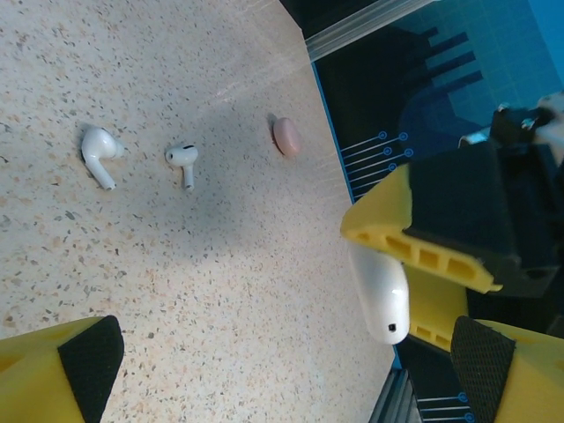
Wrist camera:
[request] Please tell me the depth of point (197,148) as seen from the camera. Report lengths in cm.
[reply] About 27.2 cm
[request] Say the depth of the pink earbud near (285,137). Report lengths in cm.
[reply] About 41.2 cm
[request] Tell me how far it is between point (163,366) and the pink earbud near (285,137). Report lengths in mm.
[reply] About 294 mm
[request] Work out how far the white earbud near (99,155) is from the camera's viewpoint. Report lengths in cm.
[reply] About 17.8 cm
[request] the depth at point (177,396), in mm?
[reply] About 185 mm
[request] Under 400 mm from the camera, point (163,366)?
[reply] Yes
